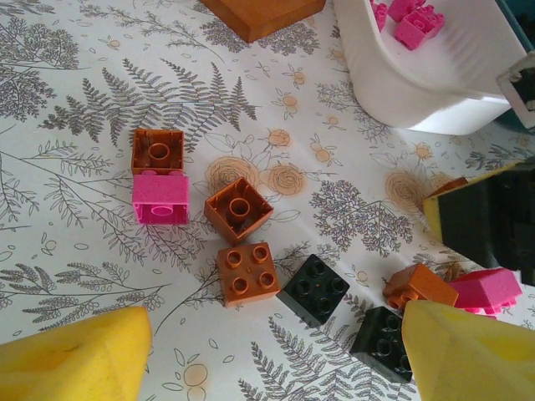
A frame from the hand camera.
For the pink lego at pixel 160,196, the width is 3.1 centimeters.
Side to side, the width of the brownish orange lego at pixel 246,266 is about 3.2 centimeters.
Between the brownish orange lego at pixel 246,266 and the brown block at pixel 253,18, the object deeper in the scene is the brown block.
